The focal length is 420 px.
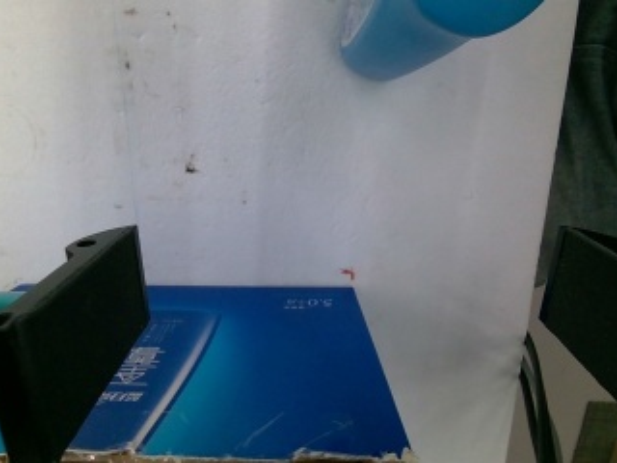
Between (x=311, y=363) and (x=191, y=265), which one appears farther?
(x=191, y=265)

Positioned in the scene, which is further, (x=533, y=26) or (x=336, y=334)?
(x=533, y=26)

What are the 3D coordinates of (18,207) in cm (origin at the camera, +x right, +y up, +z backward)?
(-20.3, 1.7, -29.1)

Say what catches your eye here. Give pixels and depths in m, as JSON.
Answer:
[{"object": "bottle", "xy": [423, 33], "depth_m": 0.143}]

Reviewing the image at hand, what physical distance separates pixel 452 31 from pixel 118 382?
7.87 inches

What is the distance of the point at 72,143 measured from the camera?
281mm

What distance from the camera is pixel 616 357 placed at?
0.080 meters

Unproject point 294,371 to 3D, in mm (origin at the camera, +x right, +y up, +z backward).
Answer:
(-7, -71, -212)

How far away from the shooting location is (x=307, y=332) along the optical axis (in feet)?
0.817

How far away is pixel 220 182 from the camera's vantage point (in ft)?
0.960

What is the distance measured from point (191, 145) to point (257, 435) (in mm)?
192

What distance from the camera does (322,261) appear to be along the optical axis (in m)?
0.311

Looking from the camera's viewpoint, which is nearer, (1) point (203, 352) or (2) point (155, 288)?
(1) point (203, 352)

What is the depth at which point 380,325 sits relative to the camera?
32.7 centimetres

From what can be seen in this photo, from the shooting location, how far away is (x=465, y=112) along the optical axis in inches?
11.35

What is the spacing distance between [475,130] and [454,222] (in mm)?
67

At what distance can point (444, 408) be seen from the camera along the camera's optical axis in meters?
0.350

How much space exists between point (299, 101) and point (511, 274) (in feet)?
0.679
